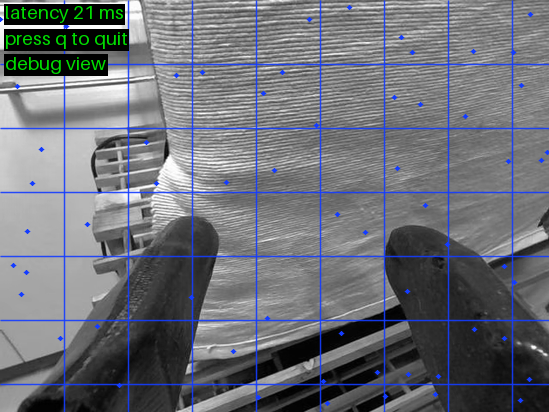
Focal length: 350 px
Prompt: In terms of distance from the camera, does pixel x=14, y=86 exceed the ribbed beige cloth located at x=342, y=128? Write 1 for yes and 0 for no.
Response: 1

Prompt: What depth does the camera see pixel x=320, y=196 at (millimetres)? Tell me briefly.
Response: Maybe 180 mm.

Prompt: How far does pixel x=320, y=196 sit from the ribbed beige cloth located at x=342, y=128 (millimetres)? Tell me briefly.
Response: The distance is about 38 mm.

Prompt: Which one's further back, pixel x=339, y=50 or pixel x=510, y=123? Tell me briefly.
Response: Pixel x=510, y=123 is further.

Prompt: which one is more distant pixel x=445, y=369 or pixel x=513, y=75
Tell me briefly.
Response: Pixel x=513, y=75 is the farther one.

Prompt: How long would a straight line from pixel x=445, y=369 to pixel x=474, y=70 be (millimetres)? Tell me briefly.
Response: 160 mm or so.

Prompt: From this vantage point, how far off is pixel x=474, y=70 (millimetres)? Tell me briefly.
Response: Depth: 174 mm.

